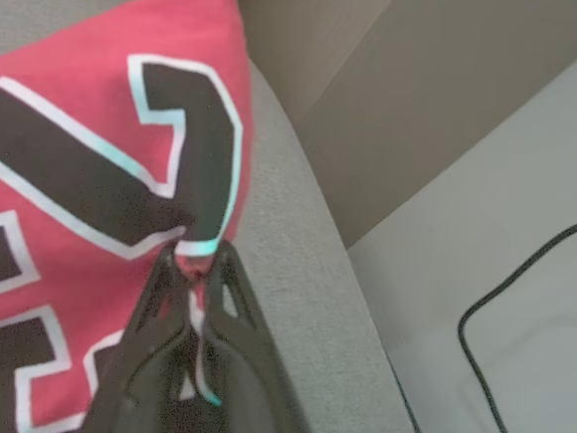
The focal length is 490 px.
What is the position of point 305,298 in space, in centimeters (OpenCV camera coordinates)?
(0.8, 4.3, 26.3)

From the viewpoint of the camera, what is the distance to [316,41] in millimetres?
405

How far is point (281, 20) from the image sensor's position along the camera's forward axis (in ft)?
1.437

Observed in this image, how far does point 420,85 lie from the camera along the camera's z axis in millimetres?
427

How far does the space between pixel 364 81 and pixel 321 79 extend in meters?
0.033

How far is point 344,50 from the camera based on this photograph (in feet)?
1.264

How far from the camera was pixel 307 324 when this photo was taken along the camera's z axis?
0.252 metres

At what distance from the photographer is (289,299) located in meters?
0.256

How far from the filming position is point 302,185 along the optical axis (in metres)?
0.326

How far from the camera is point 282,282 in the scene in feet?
0.851

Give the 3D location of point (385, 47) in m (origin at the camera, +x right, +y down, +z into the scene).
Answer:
(0.070, -0.125, 0.382)

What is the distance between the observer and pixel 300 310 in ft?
0.838

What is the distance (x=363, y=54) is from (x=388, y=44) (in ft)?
0.060

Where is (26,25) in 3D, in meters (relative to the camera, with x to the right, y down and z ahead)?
(-0.156, -0.116, 0.271)
